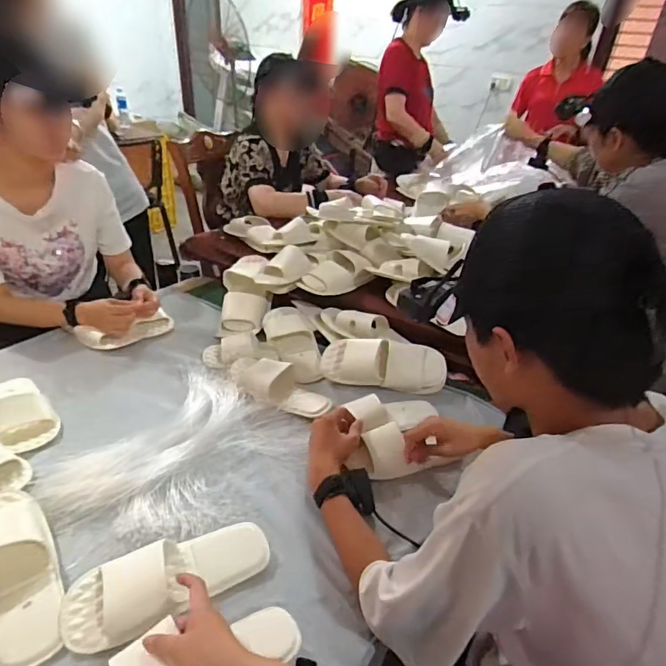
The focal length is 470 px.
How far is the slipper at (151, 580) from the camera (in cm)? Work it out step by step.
Edges: (60, 632), (262, 531)
Physical size across the view ≈ 29.1 cm
Apparent size = √((262 - 60)² + (632 - 531)²) = 226 px
Depth = focal length · physical size / apparent size = 470 · 29.1 / 226 = 60.5 cm
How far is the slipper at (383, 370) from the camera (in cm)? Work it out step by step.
Edges: (321, 357), (447, 372)
Physical size across the view ≈ 26.4 cm
Apparent size = √((447 - 321)² + (372 - 357)²) = 127 px
Depth = focal length · physical size / apparent size = 470 · 26.4 / 127 = 97.7 cm
